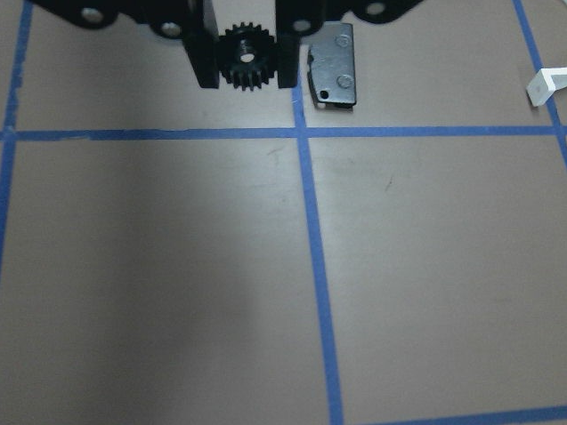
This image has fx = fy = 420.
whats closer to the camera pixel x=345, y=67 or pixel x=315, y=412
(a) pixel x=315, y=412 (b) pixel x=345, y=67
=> (a) pixel x=315, y=412
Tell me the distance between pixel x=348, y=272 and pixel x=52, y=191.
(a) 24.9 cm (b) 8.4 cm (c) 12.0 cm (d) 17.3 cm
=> (a) 24.9 cm
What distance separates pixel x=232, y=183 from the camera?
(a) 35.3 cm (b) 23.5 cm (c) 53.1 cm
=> (a) 35.3 cm
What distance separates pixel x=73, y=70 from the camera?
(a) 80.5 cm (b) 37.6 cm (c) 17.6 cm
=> (b) 37.6 cm
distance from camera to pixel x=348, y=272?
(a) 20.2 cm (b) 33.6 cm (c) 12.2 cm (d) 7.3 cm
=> (b) 33.6 cm
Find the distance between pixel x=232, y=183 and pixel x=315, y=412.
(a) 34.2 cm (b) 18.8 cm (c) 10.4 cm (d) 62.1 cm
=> (b) 18.8 cm
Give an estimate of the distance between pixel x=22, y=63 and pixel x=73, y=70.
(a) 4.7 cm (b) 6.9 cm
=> (a) 4.7 cm
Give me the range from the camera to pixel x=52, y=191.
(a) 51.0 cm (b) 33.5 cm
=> (b) 33.5 cm
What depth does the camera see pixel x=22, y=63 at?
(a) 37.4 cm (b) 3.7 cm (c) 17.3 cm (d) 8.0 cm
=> (a) 37.4 cm
